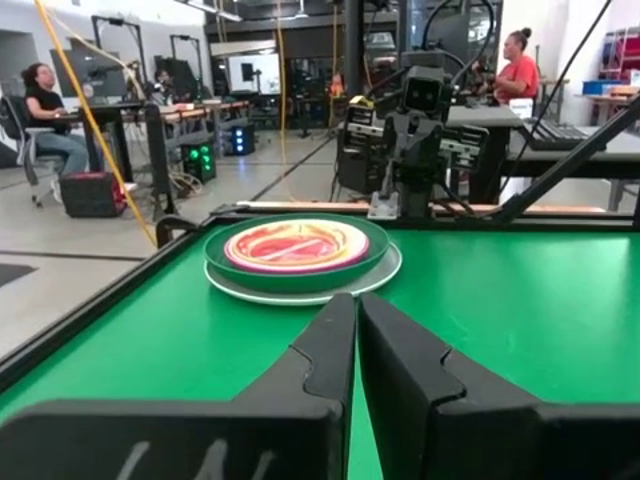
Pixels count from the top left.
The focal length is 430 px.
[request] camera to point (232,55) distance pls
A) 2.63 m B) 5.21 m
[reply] B)
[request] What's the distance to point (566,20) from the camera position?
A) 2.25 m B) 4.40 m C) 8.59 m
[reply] B)
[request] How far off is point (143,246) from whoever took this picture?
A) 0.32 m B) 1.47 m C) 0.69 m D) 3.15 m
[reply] D)
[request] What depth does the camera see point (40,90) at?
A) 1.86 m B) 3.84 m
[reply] B)
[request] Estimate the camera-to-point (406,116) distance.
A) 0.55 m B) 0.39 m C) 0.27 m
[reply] A)
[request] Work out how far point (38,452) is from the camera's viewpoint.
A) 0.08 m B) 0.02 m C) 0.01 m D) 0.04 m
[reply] D)
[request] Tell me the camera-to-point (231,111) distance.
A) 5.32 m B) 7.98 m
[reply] A)
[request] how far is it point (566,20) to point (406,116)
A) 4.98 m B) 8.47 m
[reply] A)
